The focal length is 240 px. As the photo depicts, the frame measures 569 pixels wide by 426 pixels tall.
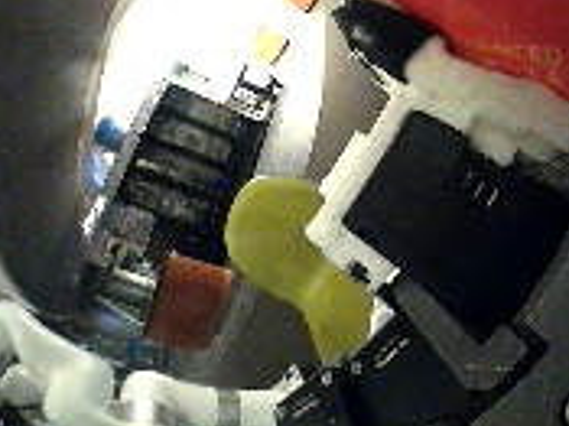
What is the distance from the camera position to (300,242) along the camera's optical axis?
0.890 m

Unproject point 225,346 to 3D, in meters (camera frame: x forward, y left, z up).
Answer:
(2.561, 0.628, -1.480)

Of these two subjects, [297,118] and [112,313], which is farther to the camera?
[112,313]

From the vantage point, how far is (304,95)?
2.900 meters

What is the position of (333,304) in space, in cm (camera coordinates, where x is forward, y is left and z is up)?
(85.6, -17.0, -32.4)

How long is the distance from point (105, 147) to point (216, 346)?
328.5 cm

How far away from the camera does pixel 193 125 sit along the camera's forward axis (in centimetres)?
335.2

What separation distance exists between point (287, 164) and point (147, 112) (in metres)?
2.111

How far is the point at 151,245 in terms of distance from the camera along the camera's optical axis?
11.537ft

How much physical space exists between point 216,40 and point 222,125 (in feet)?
5.895

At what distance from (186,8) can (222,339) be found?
5044 millimetres

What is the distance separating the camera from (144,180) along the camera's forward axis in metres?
3.269

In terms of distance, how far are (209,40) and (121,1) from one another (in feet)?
7.402

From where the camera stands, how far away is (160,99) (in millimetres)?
3103

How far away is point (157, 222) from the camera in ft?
11.419

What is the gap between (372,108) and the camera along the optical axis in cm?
178.3

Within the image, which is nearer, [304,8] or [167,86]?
[167,86]

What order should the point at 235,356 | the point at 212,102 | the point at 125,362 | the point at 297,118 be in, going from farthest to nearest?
the point at 125,362 > the point at 212,102 > the point at 297,118 > the point at 235,356

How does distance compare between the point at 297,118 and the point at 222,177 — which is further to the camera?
the point at 222,177

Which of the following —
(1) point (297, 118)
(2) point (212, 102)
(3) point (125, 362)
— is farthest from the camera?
(3) point (125, 362)

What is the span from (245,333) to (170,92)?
3273mm

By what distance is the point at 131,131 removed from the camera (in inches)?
113.94

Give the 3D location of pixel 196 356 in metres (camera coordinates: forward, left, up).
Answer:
(3.241, 1.232, -2.089)
